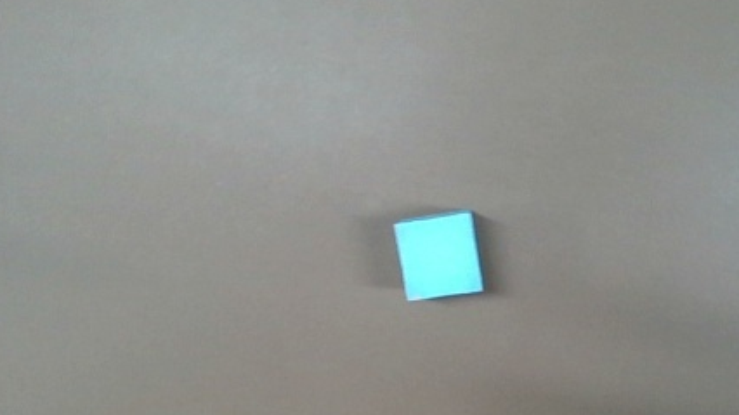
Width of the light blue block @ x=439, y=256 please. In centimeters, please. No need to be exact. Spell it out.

Six centimetres.

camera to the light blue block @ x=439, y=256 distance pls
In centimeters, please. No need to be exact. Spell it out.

Fifty-one centimetres.

